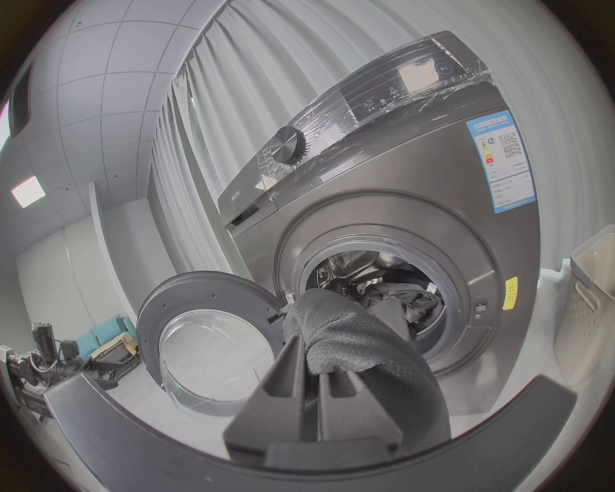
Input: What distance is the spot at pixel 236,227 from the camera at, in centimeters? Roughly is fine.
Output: The depth is 41 cm.
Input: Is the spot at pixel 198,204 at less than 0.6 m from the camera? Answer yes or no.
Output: No
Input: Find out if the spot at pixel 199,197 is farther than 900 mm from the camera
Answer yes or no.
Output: Yes
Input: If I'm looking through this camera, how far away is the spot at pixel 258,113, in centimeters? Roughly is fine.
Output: 83 cm.
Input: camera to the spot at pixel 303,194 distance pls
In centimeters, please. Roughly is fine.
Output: Approximately 26 cm.
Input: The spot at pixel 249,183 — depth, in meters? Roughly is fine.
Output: 0.32 m, roughly.
